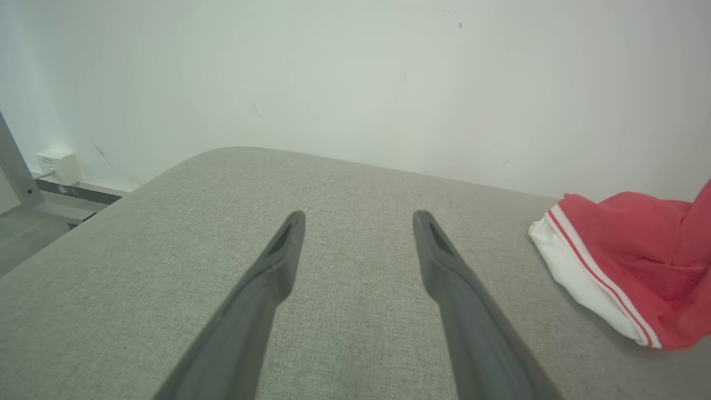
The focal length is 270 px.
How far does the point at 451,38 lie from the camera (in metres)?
0.499

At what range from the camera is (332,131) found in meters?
0.606

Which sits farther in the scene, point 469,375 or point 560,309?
point 560,309

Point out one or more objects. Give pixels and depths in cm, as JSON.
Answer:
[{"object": "wall", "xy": [355, 83], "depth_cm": 55.4}, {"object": "white box", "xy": [56, 165], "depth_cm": 67.1}]

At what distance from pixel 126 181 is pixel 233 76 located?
45.9 centimetres

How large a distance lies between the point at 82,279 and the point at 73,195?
80.3 centimetres

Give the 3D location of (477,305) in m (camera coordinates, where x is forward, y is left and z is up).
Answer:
(0.066, -0.031, -0.024)

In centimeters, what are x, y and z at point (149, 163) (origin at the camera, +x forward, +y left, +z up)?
(69.5, 54.6, 12.5)

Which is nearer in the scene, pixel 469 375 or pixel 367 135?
pixel 469 375

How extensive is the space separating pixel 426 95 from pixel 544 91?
0.233 metres

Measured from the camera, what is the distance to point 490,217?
0.345m

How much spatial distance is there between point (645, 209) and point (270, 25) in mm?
634

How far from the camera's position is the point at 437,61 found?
1.706ft

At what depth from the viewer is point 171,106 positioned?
2.024 feet

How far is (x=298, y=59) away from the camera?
0.544 meters

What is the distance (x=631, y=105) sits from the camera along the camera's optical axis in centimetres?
51.3

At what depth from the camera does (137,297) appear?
7.81 inches
